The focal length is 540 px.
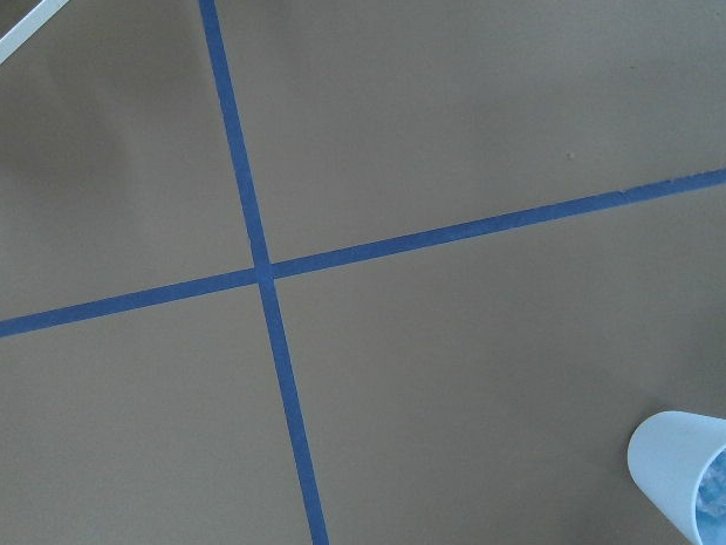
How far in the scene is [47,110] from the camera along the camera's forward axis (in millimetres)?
339

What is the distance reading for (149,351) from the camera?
34.1 cm

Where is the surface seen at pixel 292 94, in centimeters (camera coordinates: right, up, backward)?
(-4.5, 11.3, -34.5)

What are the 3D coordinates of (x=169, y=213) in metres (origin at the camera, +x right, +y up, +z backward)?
(-0.122, 0.037, -0.342)

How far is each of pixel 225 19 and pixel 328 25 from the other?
65 millimetres

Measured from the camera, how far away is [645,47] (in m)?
0.353

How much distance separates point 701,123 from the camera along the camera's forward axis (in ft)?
1.163

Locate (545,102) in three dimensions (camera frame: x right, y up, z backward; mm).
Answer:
(117, 109, -351)

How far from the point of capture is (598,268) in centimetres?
35.1

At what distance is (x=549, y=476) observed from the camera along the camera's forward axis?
35.0 cm

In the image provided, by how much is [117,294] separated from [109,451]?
0.099 metres

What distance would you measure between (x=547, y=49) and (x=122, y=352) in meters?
0.331

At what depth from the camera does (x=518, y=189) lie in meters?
0.350

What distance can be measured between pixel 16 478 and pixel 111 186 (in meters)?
0.192

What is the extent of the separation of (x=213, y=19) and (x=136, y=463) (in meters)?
0.283

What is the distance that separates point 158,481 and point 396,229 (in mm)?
218

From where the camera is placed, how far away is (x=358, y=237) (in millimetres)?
346

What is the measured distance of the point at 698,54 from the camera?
35.5 cm
